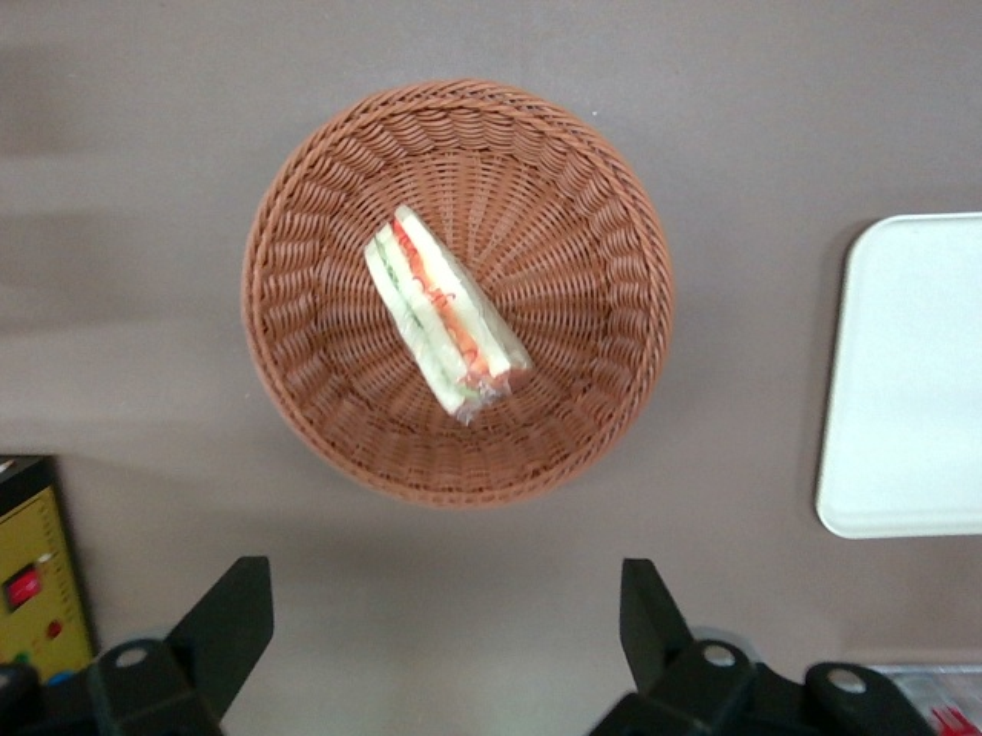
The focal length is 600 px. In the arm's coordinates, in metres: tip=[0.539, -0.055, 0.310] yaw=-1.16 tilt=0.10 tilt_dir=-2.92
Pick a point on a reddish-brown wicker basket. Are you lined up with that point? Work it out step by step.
Reddish-brown wicker basket: at (533, 200)
Going straight down, the gripper lands at: (477, 384)
Error right in the image ≈ 0.037 m
Error up in the image ≈ 0.104 m
Image right, in the arm's axes = (cos(yaw), sin(yaw)) = (cos(-1.16), sin(-1.16)) = (0.399, -0.917)
Image up, in the arm's axes = (-sin(yaw), cos(yaw)) = (0.917, 0.399)
Move = error right · image right + error up · image up = 0.037 · (0.399, -0.917) + 0.104 · (0.917, 0.399) = (0.110, 0.008) m
New position = tip + move = (0.539, -0.055) + (0.110, 0.008) = (0.649, -0.047) m
Distance to move = √(0.110² + 0.008²) = 0.110 m
Lined up (within 0.02 m)? 0.110 ≥ 0.02, so no
